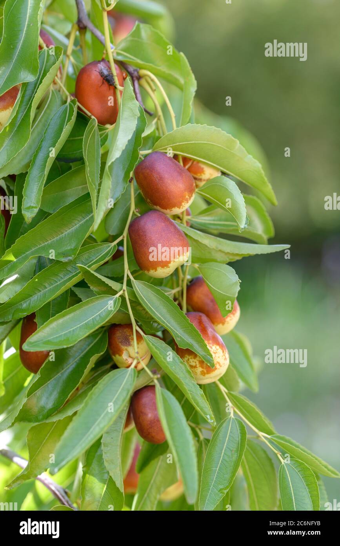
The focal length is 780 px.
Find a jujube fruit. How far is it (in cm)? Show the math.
Pixel: (214, 349)
Edges: (199, 313), (210, 382)
Apparent span = sqrt((210 - 199)^2 + (382 - 313)^2) = 70 px
True span ≈ 3.0 cm
Distance from the camera = focal length * true span / apparent span = 780 * 3.0 / 70 = 33.4 cm
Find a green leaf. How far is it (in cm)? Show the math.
Pixel: (122, 151)
Edges: (96, 228), (128, 81)
Apparent span = sqrt((128 - 96)^2 + (228 - 81)^2) = 150 px
True span ≈ 5.9 cm
Distance from the camera = focal length * true span / apparent span = 780 * 5.9 / 150 = 30.7 cm
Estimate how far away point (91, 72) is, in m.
0.34
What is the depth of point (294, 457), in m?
0.34
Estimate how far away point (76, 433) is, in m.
0.27
